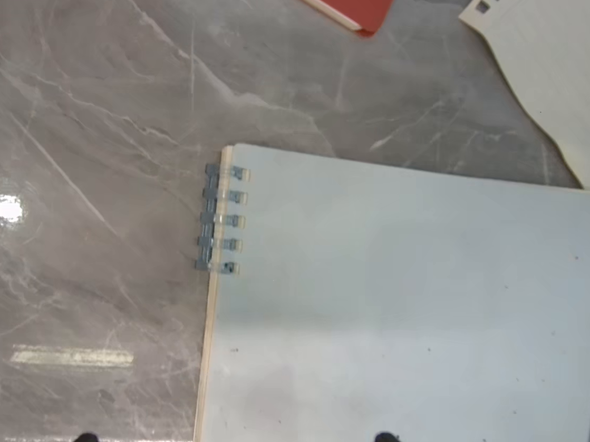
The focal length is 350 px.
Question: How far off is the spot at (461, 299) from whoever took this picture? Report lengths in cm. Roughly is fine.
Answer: 19

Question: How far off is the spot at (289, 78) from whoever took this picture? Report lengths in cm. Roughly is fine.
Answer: 17

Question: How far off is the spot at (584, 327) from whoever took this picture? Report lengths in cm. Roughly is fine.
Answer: 20

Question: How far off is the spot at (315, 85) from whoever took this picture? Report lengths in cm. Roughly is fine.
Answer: 17

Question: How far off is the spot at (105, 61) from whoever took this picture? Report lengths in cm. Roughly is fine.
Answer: 15

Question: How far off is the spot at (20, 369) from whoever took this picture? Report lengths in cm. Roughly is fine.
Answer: 13

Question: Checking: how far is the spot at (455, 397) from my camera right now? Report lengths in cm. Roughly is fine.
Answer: 18

